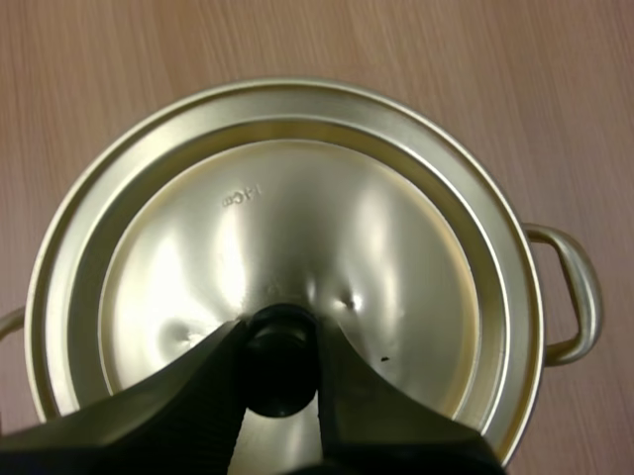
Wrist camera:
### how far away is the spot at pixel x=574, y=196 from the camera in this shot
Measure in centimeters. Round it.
22

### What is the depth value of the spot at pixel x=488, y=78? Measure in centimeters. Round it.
23

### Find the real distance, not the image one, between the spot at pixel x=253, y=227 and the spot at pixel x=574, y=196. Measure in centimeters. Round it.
19

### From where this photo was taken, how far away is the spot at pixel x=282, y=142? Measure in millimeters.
148

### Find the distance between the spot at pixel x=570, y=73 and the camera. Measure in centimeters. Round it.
23

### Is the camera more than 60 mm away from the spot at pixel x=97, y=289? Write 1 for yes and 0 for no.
1

